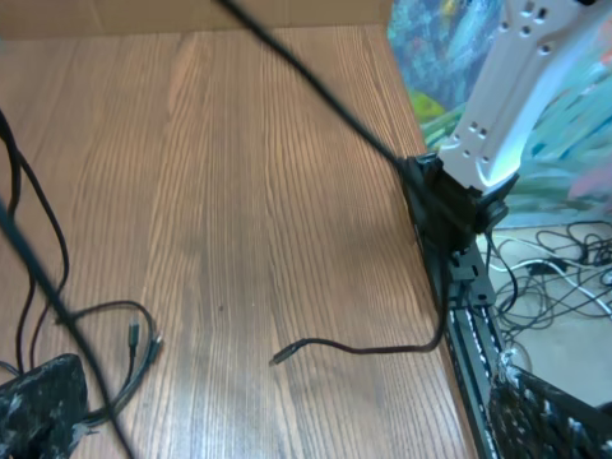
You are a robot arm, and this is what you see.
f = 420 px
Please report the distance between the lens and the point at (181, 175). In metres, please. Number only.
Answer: 0.633
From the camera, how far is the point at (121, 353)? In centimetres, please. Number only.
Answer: 47.8
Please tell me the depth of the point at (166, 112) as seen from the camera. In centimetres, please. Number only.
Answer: 71.1
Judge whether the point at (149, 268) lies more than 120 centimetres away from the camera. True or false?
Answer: False
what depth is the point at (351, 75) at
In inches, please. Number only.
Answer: 30.6
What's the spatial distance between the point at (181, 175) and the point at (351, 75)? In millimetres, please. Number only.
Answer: 371
